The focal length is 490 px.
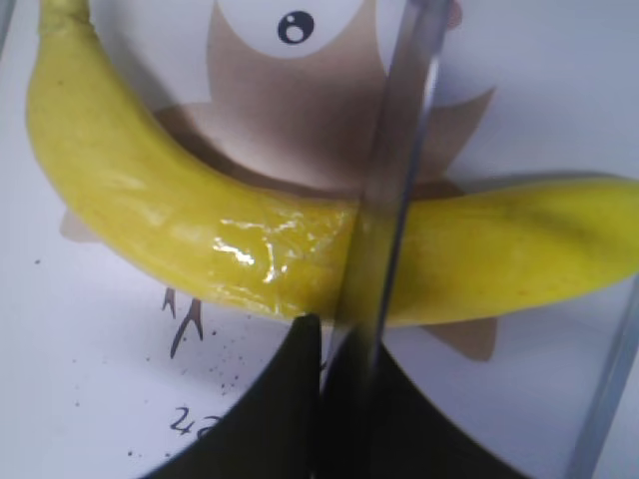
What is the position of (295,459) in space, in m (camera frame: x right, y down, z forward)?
(-0.004, 0.031, 0.065)

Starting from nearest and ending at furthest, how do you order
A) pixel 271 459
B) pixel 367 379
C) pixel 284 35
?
pixel 271 459, pixel 367 379, pixel 284 35

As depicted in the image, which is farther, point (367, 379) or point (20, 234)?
point (20, 234)

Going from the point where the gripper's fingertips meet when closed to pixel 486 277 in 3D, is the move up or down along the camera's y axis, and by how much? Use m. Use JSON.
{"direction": "up", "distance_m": 0.020}

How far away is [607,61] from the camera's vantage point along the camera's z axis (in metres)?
0.141

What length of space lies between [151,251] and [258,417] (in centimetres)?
5.2

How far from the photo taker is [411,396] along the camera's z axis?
0.271 feet

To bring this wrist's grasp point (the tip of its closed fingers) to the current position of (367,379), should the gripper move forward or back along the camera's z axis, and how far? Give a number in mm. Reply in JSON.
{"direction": "back", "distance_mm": 33}

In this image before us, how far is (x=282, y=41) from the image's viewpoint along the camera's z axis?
13.4 centimetres

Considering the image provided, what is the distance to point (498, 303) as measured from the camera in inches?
4.49

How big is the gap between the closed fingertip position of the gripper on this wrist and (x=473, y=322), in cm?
5.2

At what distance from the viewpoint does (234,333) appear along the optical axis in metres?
0.145

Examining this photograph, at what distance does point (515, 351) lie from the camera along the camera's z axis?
0.493ft

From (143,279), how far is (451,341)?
93mm

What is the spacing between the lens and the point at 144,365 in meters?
0.145

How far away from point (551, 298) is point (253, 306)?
7.0cm

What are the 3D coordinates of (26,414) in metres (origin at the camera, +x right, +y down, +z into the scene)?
(-0.087, 0.056, 0.146)

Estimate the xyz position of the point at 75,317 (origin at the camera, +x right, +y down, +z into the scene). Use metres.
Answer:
(-0.071, 0.027, 0.143)

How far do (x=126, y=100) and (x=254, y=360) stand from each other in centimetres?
8.1

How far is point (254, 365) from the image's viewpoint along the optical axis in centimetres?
14.6

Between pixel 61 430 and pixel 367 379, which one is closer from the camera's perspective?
pixel 367 379

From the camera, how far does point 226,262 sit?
0.111 metres

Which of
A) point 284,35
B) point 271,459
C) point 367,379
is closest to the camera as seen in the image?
point 271,459

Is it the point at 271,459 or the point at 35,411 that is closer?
the point at 271,459

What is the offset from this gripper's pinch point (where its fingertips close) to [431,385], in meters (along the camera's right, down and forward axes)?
(0.031, 0.017, 0.030)

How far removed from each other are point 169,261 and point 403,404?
0.201 ft
